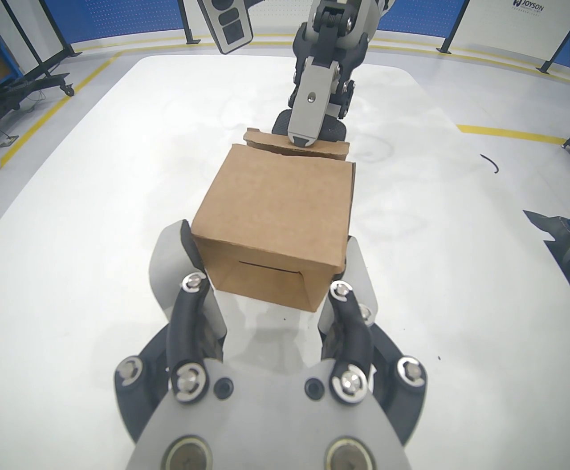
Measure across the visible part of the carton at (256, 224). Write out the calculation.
True size ≈ 7.8 cm
Edges: (195, 215), (347, 239)
Apparent size = √((347 - 195)² + (239 - 215)²) = 154 px
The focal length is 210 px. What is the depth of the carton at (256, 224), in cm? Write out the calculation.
Depth = focal length × true size / apparent size = 210 × 7.8 / 154 = 10.6 cm
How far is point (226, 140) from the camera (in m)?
0.281
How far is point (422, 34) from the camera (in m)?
2.255
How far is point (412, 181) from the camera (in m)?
0.249
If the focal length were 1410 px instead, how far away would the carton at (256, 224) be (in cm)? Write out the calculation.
Depth = focal length × true size / apparent size = 1410 × 7.8 / 154 = 71.4 cm
